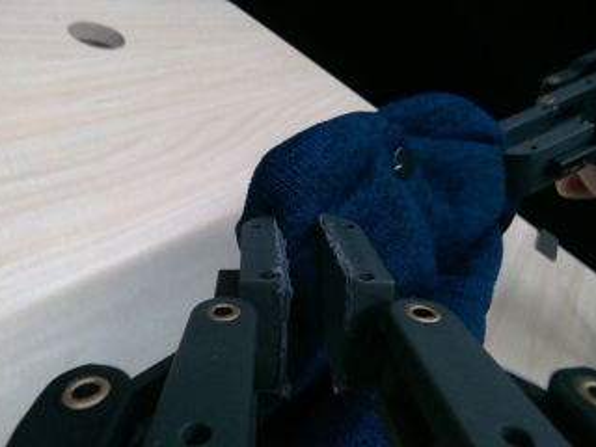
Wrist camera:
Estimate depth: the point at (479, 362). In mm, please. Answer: I'd say 62 mm.
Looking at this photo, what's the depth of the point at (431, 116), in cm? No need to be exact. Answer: That's 17 cm.
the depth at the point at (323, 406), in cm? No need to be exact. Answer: Somewhere near 11 cm.
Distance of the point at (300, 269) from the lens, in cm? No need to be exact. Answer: That's 11 cm.
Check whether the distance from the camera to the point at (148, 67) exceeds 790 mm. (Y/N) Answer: N.
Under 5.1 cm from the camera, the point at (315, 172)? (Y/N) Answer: N.
